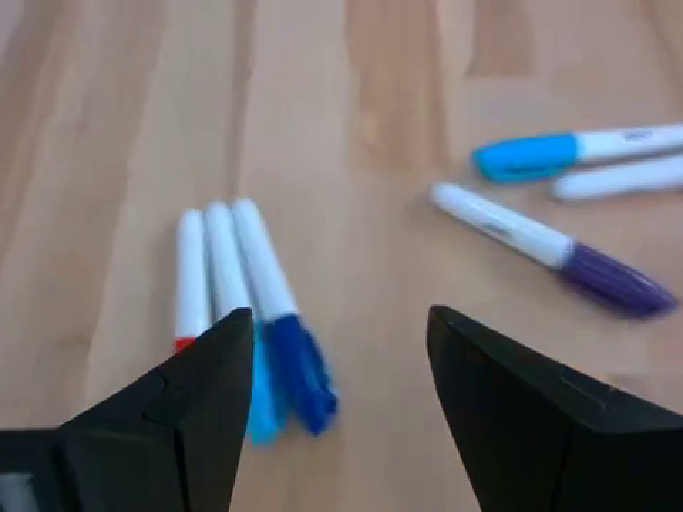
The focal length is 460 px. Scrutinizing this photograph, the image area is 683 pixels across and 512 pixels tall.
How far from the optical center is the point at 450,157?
19.1cm

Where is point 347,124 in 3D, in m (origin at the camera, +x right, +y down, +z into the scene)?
(0.002, -0.056, 0.197)

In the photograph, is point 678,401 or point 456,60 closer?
point 678,401

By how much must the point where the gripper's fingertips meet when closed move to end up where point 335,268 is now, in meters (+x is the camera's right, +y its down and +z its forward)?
(-0.004, -0.014, 0.062)

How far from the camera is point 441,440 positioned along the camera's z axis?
14.9 centimetres

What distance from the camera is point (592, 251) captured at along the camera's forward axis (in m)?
0.165

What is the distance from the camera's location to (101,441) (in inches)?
1.49

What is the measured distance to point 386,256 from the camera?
0.570 feet

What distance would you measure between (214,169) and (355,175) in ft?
0.190

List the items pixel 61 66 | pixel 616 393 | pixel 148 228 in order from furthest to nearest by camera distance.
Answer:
pixel 61 66
pixel 148 228
pixel 616 393

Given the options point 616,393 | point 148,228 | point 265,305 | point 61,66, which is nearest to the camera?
point 616,393

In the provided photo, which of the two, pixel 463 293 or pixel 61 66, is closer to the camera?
pixel 463 293

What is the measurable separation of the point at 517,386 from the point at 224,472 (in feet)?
0.165

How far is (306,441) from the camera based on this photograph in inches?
5.83

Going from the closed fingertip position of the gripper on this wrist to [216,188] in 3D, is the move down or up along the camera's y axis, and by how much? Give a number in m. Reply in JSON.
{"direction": "up", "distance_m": 0.045}

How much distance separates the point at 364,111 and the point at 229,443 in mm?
155

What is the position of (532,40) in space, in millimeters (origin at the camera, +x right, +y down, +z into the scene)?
(87, -98, 217)

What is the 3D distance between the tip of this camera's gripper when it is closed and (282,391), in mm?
49

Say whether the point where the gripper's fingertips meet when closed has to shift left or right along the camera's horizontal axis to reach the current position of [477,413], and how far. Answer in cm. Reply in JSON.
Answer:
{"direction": "right", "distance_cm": 2.3}

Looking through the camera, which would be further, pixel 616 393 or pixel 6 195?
pixel 6 195

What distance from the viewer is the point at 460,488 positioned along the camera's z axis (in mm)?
144

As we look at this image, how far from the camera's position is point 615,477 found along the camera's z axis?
2.20 inches

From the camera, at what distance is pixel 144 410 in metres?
0.059

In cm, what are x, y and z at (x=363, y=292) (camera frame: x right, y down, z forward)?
(0.8, 1.3, 16.8)

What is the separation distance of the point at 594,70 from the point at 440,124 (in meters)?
0.075

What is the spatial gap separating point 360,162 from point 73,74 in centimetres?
14.4
